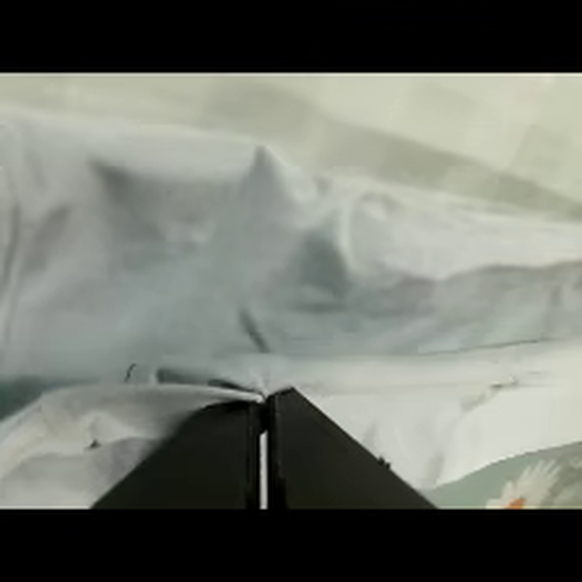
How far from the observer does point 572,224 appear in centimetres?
32.8

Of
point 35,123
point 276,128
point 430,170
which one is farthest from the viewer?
point 430,170

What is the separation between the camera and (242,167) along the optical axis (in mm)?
199

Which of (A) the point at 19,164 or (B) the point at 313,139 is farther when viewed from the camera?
(B) the point at 313,139

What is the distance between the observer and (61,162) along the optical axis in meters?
0.168

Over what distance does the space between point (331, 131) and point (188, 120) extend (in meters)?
0.054

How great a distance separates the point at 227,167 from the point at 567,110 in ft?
0.561

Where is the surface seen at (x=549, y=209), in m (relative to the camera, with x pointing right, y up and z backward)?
(0.138, 0.046, -0.310)

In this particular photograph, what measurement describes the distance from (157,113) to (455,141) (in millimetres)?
128

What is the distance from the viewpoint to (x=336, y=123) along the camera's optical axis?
0.212 metres

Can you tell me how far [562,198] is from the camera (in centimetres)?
31.2

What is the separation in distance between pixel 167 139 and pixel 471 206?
15.0 cm

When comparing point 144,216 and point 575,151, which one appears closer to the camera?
point 144,216

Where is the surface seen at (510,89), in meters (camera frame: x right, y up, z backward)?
(0.095, 0.084, -0.249)

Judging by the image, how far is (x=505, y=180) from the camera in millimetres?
279

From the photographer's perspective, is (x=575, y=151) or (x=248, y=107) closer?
(x=248, y=107)

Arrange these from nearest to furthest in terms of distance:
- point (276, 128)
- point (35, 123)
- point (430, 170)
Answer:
1. point (35, 123)
2. point (276, 128)
3. point (430, 170)

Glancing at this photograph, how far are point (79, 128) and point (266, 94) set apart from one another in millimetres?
58

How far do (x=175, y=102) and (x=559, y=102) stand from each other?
7.10 inches

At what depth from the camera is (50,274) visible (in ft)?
0.598

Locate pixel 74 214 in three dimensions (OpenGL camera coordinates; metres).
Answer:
(-0.056, 0.025, -0.178)

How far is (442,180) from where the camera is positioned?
0.841ft

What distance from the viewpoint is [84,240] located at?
183 millimetres
